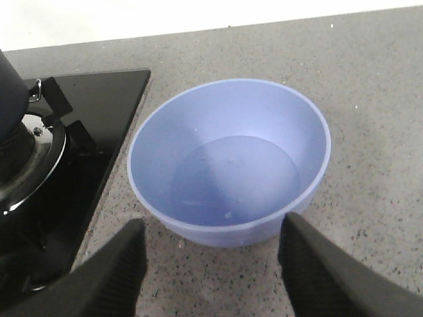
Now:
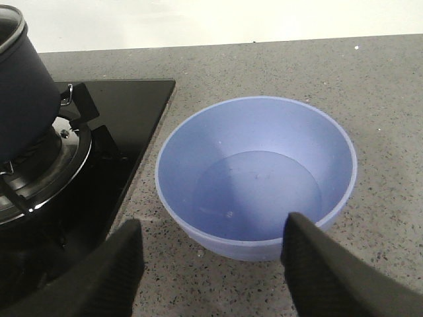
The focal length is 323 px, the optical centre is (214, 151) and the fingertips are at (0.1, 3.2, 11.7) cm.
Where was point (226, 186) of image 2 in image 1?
[204, 174]
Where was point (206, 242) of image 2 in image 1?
[186, 232]
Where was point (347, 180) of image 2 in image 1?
[322, 158]
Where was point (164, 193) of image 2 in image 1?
[139, 185]
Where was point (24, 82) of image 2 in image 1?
out of view
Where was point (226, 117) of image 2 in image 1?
[200, 103]
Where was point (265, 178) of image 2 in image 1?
[244, 163]
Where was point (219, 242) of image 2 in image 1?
[199, 231]
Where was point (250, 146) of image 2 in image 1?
[228, 131]
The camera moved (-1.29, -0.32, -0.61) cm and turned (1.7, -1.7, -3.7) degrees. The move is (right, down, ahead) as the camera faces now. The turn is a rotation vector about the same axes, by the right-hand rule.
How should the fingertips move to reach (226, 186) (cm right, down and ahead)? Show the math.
In image 1: (204, 174)
Lens distortion: small
Corrected for the turn = (204, 174) rotated by (-1.7, 1.7, 3.7) degrees = (212, 183)
Parallax in x = 212 - 226 = -14 px
Pixels from centre = 212 - 214 = -2 px
Depth = (focal length * move right - pixels from centre * move ahead) / parallax = (323 * (-1.29) - (-2) * (-0.61)) / (-14) = (-416.67 - 1.22) / (-14) = -417.89 / (-14) = 29.8 cm
Right of the camera = (x - centre x) * depth / focal length = (226 - 214) * 29.8 / 323 = 1.1 cm
Down from the camera = (y - centre y) * depth / focal length = (186 - 151) * 29.8 / 323 = 3.2 cm
Offset = (right, down, depth) - fingertips = (1.1, 3.2, 29.8) - (0.1, 3.2, 11.7) = (1.0, 0.0, 18.1) cm
Between the fingers? no
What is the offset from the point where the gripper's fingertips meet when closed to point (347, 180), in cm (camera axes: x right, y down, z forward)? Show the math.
In image 1: (322, 158)
Lens distortion: small
Corrected for the turn = (322, 158) rotated by (-1.7, 1.7, 3.7) degrees = (332, 175)
Parallax in x = 332 - 347 = -15 px
Pixels from centre = 332 - 214 = 118 px
Depth = (focal length * move right - pixels from centre * move ahead) / parallax = (323 * (-1.29) - 118 * (-0.61)) / (-15) = (-416.67 - (-71.98)) / (-15) = -344.69 / (-15) = 23.0 cm
Right of the camera = (x - centre x) * depth / focal length = (347 - 214) * 23.0 / 323 = 9.5 cm
Down from the camera = (y - centre y) * depth / focal length = (180 - 151) * 23.0 / 323 = 2.1 cm
Offset = (right, down, depth) - fingertips = (9.5, 2.1, 23.0) - (0.1, 3.2, 11.7) = (9.4, -1.1, 11.3) cm
Between the fingers? no
